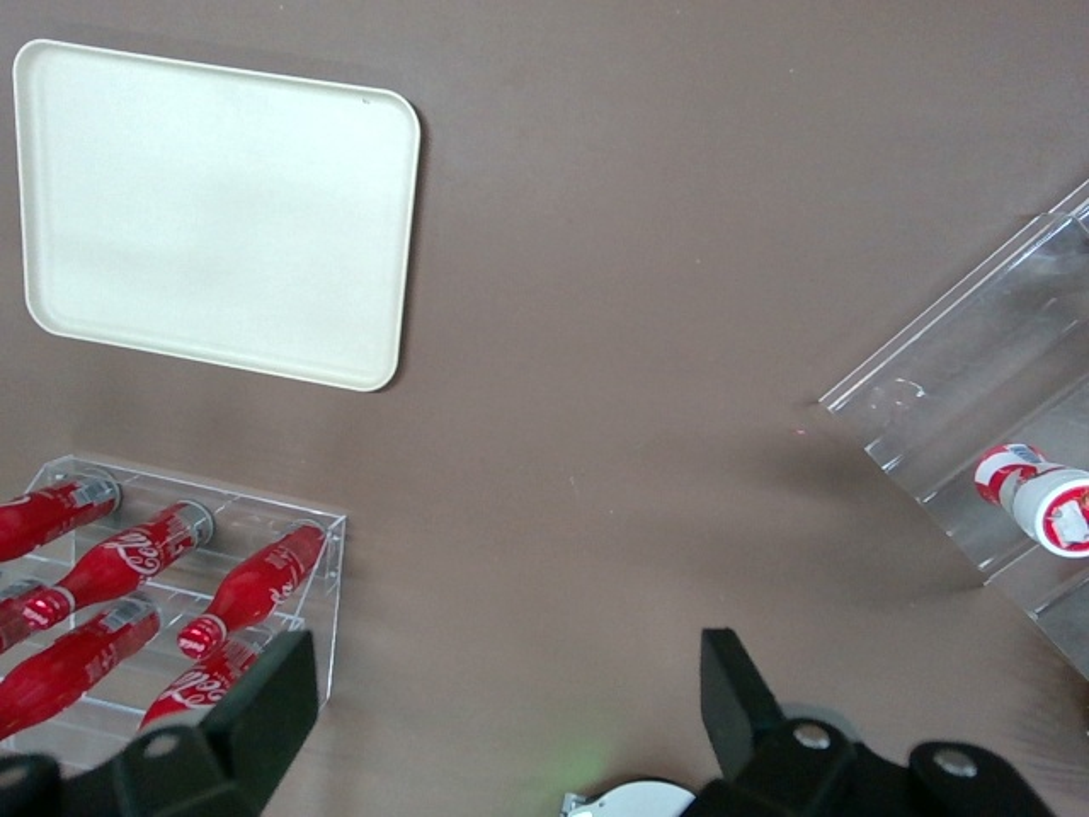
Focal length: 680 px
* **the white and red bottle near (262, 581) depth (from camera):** 0.544 m
